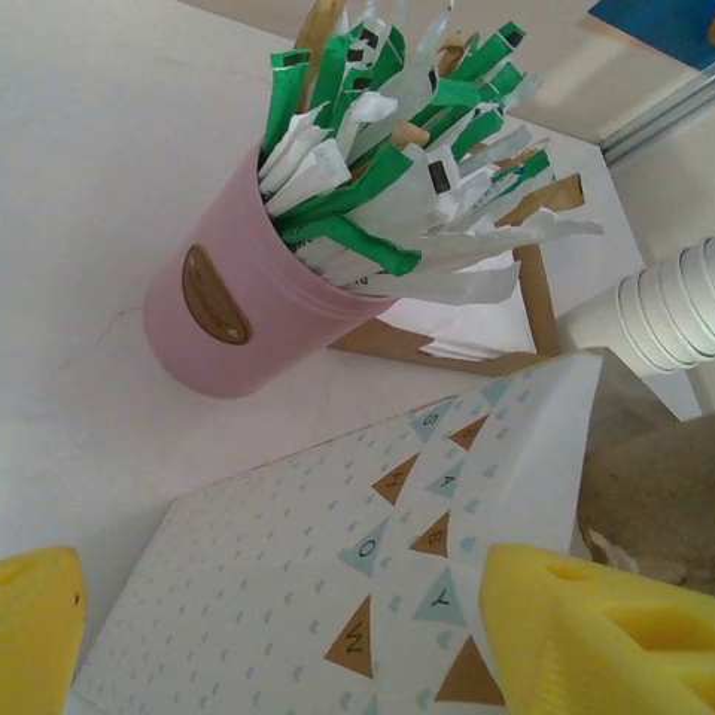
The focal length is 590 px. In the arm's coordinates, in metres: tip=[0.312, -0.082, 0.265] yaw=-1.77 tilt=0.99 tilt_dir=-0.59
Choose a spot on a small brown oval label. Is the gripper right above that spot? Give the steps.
Small brown oval label: at (210, 304)
Going straight down, the gripper lands at: (35, 612)
Gap right in the picture ≈ 0.051 m
Gap up in the picture ≈ 0.146 m
Picture right, in the arm's axes = (cos(yaw), sin(yaw)) = (cos(-1.77), sin(-1.77)) = (-0.198, -0.980)
Picture up, in the arm's axes = (-sin(yaw), cos(yaw)) = (0.980, -0.198)
Move = gap right · picture right + gap up · picture up = 0.051 · (-0.198, -0.980) + 0.146 · (0.980, -0.198) = (0.133, -0.079) m
New position = tip + move = (0.312, -0.082) + (0.133, -0.079) = (0.445, -0.161) m
Distance to move = √(0.133² + (-0.079)²) = 0.155 m
Lined up (within 0.02 m)? 0.155 ≥ 0.02, so no
